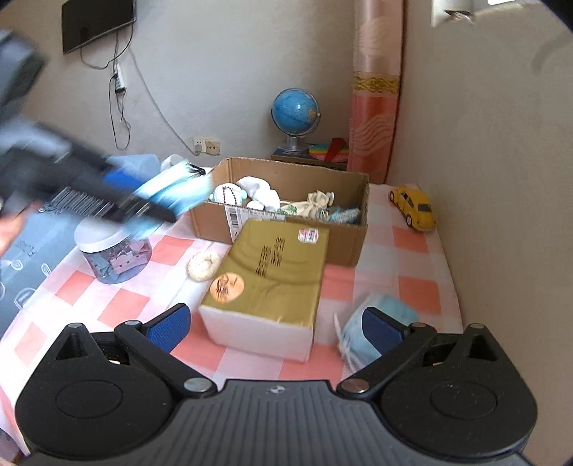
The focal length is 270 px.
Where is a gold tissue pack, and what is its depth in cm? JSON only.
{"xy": [272, 272], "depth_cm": 23.6}
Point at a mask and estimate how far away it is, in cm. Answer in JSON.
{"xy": [179, 195], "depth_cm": 20.1}
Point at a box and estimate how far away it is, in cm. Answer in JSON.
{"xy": [343, 237], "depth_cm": 29.4}
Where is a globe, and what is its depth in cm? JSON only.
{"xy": [295, 111], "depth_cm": 99.6}
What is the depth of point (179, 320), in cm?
11.6
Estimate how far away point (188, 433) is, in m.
0.040
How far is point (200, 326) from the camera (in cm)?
26.2
